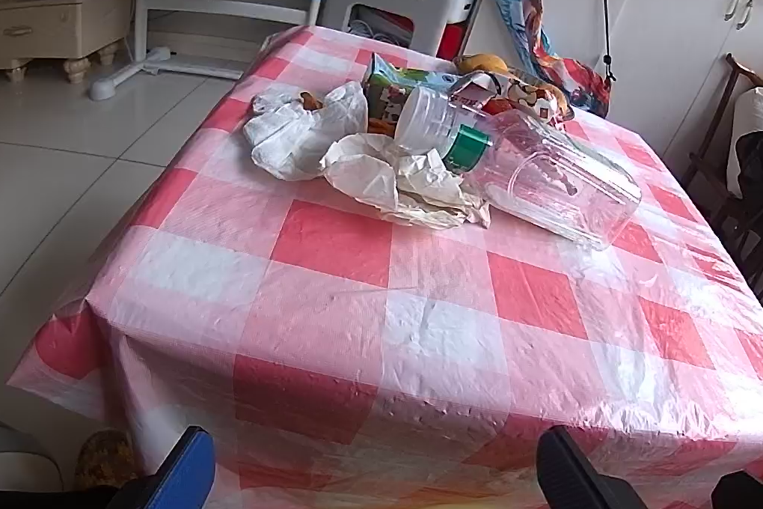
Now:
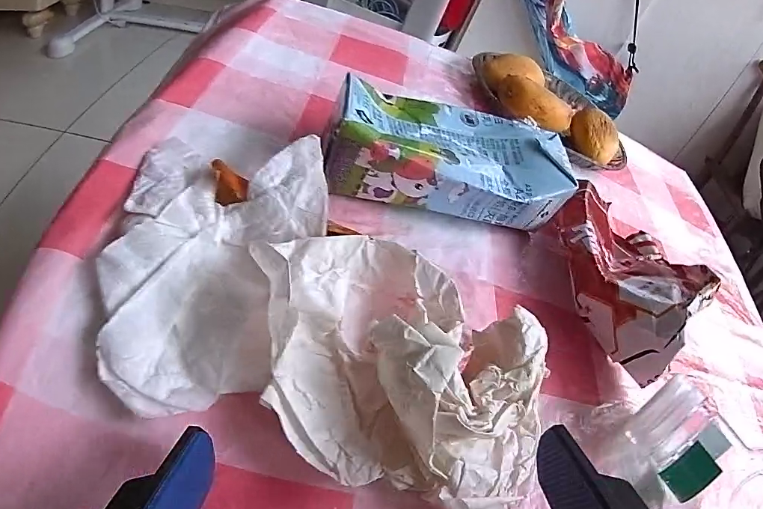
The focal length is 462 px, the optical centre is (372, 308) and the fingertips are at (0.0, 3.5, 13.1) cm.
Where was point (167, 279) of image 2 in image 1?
[286, 133]
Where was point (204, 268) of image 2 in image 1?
[304, 131]
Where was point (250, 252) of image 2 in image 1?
[326, 129]
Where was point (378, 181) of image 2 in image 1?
[393, 109]
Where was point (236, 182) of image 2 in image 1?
[315, 100]
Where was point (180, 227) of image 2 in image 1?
[288, 115]
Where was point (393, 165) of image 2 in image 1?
[402, 98]
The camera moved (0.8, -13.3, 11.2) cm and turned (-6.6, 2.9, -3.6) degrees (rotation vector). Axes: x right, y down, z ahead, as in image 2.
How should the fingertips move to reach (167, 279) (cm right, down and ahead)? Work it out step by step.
Match in image 1: (286, 133)
Lens distortion: too large to triangulate
Depth ≈ 14.1 cm
Right of the camera ≈ -6.8 cm
Down from the camera ≈ -0.9 cm
From the fingertips = (right, down, depth) − fingertips = (-6.8, -0.9, 14.1) − (0.0, 3.5, 13.1) = (-6.8, -4.4, 1.0) cm
Between the fingers? no
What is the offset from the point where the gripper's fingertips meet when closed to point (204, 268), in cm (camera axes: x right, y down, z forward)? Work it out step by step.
Match in image 1: (304, 131)
Lens distortion: too large to triangulate
Depth ≈ 14.9 cm
Right of the camera ≈ -5.7 cm
Down from the camera ≈ -1.4 cm
From the fingertips = (right, down, depth) − fingertips = (-5.7, -1.4, 14.9) − (0.0, 3.5, 13.1) = (-5.7, -4.9, 1.8) cm
Between the fingers? no
